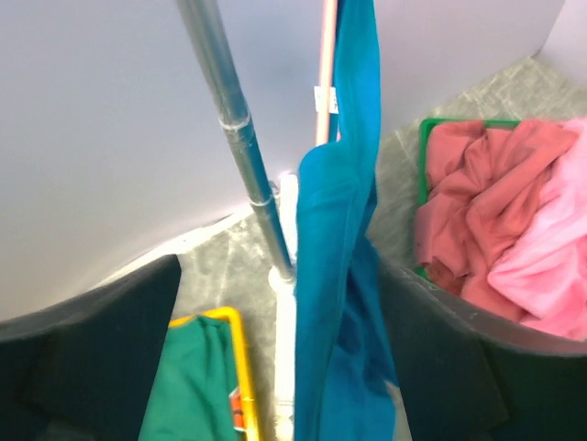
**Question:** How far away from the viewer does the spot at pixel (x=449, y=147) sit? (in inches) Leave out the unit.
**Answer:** 21.2

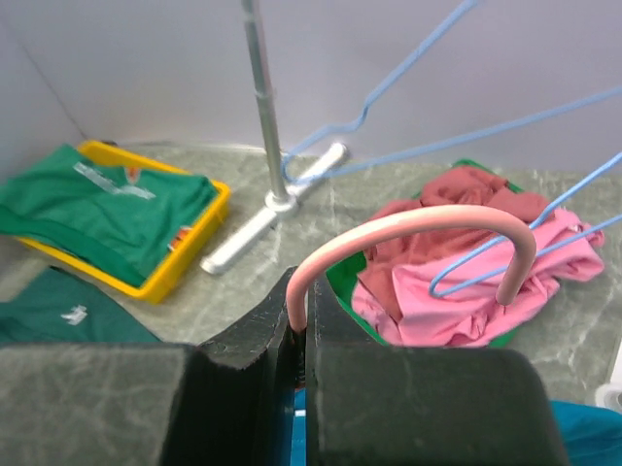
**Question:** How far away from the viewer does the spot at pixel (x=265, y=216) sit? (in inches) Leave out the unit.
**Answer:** 27.5

